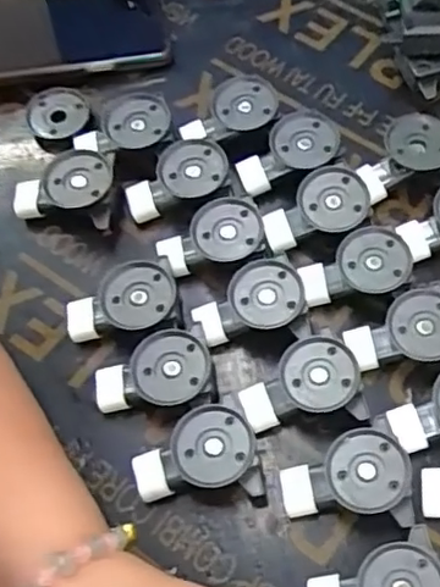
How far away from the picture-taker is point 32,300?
0.444m

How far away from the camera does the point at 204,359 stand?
1.272 feet

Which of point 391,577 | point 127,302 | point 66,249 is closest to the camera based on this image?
point 391,577

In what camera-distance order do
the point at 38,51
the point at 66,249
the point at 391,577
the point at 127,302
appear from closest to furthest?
the point at 391,577 < the point at 127,302 < the point at 66,249 < the point at 38,51

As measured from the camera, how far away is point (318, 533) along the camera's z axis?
1.197ft

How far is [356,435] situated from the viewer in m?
0.357

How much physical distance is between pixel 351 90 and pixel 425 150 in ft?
0.297

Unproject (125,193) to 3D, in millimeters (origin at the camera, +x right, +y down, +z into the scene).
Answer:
(-59, -63, 463)

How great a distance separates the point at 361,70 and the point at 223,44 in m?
0.100

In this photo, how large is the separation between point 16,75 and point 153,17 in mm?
109

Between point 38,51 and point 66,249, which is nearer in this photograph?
point 66,249

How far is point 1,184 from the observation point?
478 mm

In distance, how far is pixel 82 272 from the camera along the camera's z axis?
17.65 inches

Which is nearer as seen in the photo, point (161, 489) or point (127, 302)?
point (161, 489)

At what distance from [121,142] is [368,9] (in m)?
0.213

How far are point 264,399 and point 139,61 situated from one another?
26.3 centimetres

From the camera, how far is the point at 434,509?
351 mm

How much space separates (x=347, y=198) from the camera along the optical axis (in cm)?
42.3

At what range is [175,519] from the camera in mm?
374

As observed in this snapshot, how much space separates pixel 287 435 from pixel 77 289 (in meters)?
0.156

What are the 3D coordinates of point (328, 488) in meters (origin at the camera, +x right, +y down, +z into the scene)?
(0.056, 0.102, 0.355)

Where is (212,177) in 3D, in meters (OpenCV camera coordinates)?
(-0.004, -0.071, 0.443)

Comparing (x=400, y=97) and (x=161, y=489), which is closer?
(x=161, y=489)
